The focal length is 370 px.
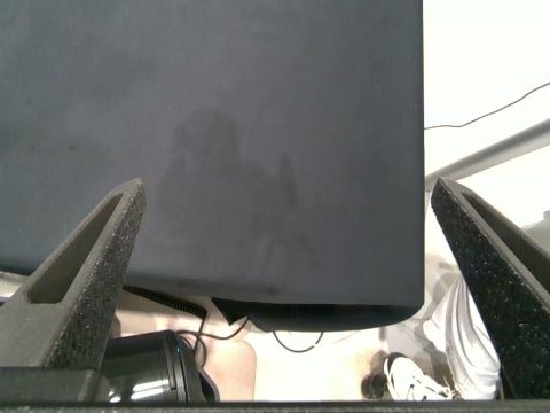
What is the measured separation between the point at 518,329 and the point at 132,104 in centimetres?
35.7

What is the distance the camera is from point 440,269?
1.344 metres

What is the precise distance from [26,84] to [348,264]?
0.357m

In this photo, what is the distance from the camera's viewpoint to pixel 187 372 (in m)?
0.195

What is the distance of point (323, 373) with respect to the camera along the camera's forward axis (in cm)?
113.5

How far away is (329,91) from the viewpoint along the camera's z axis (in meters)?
0.421

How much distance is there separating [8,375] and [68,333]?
0.013 meters

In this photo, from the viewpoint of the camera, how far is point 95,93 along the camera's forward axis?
349 millimetres

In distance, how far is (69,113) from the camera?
33.9cm

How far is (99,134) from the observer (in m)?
0.342

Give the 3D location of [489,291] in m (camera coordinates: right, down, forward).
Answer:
(0.055, 0.022, 0.098)

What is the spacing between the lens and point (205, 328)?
106.0cm

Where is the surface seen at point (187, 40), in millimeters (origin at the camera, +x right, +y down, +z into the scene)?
(-93, -175, 387)

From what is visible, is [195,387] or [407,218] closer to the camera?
[195,387]

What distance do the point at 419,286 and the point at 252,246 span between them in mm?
186

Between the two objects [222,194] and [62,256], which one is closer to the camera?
[62,256]

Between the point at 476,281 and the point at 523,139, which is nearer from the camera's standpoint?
the point at 476,281

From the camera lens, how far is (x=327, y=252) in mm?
383

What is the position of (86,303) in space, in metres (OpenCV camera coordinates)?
(-0.042, 0.021, 0.080)

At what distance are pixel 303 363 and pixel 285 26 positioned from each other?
0.977m

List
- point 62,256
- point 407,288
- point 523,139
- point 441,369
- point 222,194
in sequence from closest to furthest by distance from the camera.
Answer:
point 62,256
point 222,194
point 407,288
point 523,139
point 441,369

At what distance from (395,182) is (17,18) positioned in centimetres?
41.8

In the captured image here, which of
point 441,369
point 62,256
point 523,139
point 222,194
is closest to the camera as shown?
point 62,256
